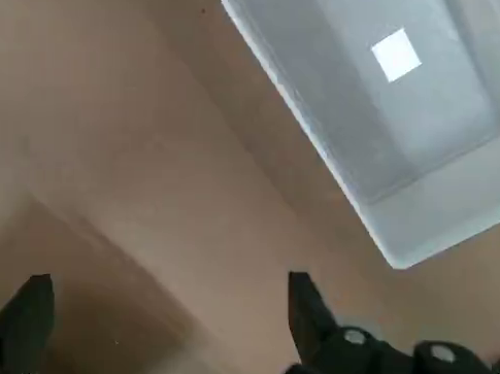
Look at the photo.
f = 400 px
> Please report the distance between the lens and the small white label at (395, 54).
410 mm
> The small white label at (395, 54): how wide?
36 mm
